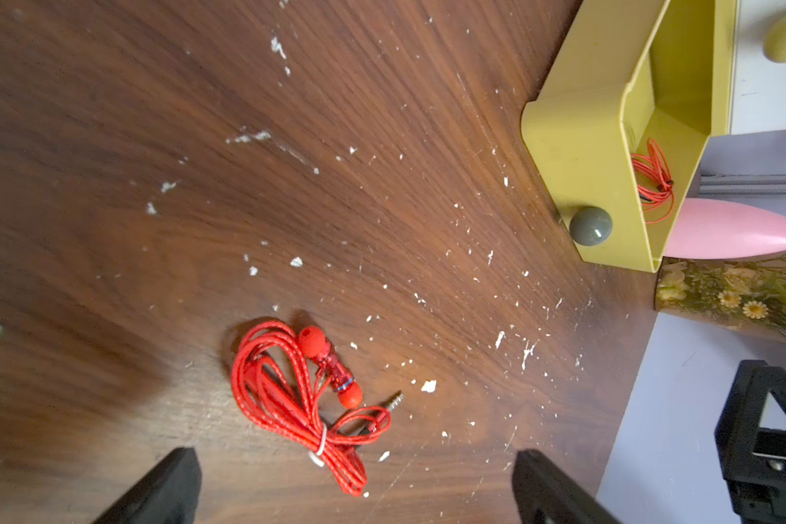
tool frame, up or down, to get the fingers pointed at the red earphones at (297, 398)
down
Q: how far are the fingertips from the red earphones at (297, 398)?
0.057 meters
